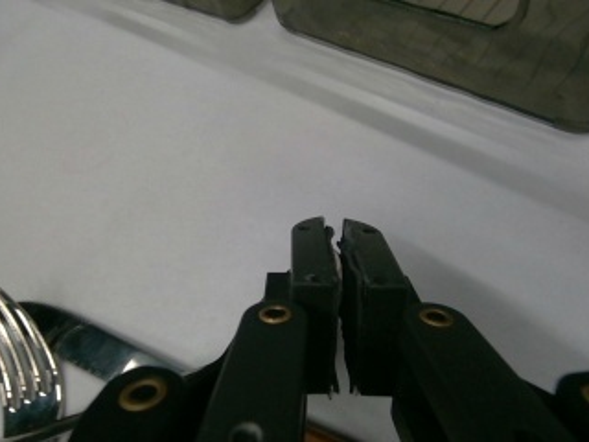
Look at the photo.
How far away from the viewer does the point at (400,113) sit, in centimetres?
approx. 15.8 centimetres
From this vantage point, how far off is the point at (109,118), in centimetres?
approx. 20.7 centimetres
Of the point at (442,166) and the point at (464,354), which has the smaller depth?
the point at (464,354)
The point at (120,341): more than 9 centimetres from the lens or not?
yes
